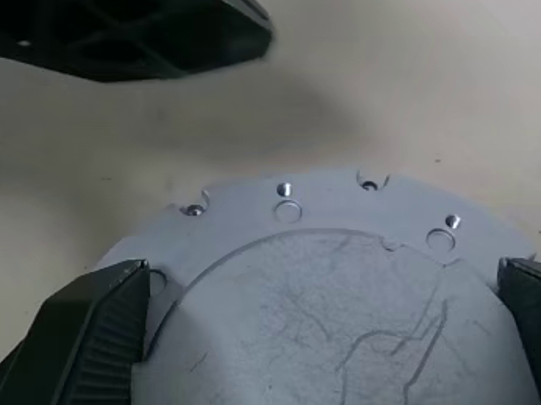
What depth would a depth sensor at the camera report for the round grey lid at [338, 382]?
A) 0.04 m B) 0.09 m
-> B) 0.09 m
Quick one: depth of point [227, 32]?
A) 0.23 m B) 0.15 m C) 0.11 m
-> C) 0.11 m
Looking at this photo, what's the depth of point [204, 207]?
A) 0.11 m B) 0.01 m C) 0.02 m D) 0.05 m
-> A) 0.11 m
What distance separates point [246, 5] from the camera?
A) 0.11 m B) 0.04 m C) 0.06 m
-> A) 0.11 m
